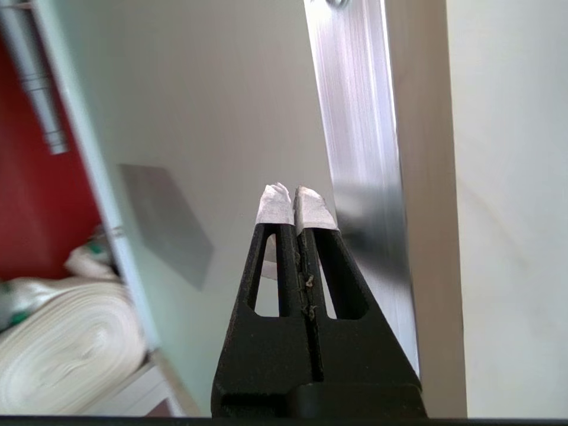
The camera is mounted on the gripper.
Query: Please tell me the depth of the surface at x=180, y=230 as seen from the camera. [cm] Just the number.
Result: 49.0
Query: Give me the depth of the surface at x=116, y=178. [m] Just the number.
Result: 0.562
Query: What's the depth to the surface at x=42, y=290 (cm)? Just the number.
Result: 59.6
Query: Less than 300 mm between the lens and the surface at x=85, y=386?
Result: no
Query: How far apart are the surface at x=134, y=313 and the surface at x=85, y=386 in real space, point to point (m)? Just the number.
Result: 0.138
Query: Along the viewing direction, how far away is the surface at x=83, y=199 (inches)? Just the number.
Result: 28.8
